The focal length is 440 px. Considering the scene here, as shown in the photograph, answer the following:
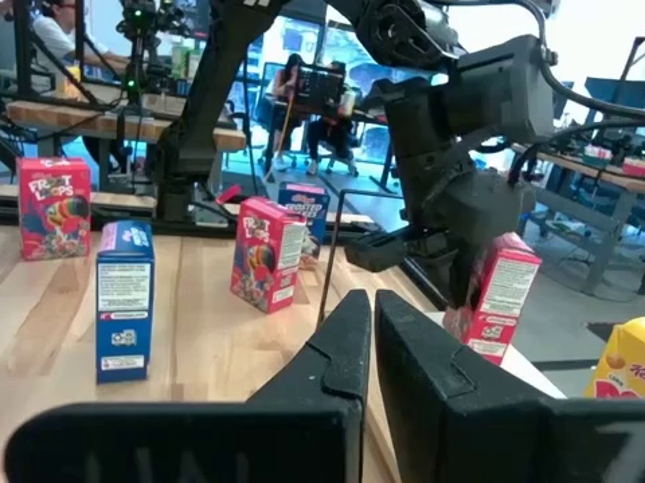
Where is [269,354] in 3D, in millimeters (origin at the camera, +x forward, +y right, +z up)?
(458, -55, -118)

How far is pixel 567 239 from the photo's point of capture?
3425 mm

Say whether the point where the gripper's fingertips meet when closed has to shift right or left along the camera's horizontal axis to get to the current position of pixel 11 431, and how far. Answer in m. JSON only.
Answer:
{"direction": "left", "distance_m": 0.240}

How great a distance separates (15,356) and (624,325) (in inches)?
19.03

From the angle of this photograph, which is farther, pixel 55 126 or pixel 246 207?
pixel 55 126

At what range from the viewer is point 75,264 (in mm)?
563

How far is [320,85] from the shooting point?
380.7 cm

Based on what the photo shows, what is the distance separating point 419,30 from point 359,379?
1.106 feet

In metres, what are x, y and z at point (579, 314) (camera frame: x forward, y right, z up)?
(2.684, 1.632, -0.463)

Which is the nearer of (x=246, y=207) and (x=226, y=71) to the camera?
(x=246, y=207)

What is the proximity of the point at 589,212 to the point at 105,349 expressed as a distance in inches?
143.00

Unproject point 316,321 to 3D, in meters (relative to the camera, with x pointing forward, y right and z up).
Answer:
(0.534, -0.007, -0.097)

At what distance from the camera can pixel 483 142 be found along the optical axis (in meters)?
0.344

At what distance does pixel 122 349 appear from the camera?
371mm

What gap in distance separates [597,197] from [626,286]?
73.8 cm

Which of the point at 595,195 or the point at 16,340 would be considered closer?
the point at 16,340

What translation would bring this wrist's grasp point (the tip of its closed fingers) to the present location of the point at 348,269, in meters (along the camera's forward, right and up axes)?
(0.587, 0.027, -0.026)

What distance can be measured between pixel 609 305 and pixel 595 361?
3.049ft

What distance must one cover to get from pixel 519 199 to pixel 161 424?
1.161ft

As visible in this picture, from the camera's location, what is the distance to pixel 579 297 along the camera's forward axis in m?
2.954

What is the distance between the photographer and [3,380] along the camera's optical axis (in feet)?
1.203

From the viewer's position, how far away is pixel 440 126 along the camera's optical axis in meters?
0.355

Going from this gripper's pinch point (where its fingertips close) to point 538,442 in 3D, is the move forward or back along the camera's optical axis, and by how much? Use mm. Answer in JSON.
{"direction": "back", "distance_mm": 73}

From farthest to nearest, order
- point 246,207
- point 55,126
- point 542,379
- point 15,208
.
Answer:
point 55,126, point 15,208, point 246,207, point 542,379

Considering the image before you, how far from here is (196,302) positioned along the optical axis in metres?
0.528

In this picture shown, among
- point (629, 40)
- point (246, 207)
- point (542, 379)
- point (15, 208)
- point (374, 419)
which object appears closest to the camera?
point (374, 419)

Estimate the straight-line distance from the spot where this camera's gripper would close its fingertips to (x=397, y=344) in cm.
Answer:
2.9
